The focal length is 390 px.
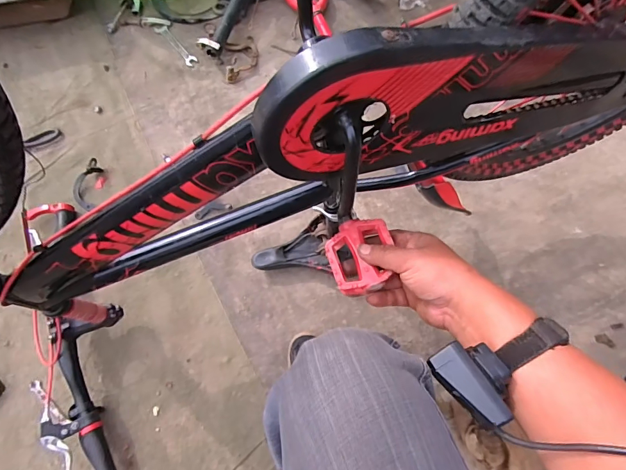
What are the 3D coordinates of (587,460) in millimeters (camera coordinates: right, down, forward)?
(186, 152, 260)

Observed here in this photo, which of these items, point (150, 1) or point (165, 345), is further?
point (150, 1)

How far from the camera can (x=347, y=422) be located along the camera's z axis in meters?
0.270

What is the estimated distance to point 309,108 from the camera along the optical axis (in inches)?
12.08

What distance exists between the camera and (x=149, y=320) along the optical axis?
758mm

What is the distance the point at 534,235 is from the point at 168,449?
0.819 m

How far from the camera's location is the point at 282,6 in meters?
0.967

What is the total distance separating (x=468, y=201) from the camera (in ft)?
2.735

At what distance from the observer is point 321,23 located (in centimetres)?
93.7

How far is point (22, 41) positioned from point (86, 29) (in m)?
0.138

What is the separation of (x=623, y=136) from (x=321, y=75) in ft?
3.069

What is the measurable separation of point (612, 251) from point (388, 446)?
782 millimetres

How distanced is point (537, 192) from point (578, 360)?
2.112ft

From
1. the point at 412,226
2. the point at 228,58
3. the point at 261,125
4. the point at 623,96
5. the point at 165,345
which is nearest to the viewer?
the point at 261,125

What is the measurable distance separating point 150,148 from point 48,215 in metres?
0.237

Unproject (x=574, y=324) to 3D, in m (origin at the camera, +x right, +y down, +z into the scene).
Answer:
(0.503, 0.172, 0.744)

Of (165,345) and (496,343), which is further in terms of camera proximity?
(165,345)

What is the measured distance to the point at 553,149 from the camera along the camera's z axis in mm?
651

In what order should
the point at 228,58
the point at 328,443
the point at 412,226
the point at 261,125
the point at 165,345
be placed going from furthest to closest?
the point at 228,58
the point at 412,226
the point at 165,345
the point at 261,125
the point at 328,443

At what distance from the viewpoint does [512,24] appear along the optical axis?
33.6cm

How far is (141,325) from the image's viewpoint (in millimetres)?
763

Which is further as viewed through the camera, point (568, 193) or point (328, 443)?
point (568, 193)

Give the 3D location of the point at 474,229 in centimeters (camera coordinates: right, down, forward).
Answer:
(33.8, -1.2, 81.6)
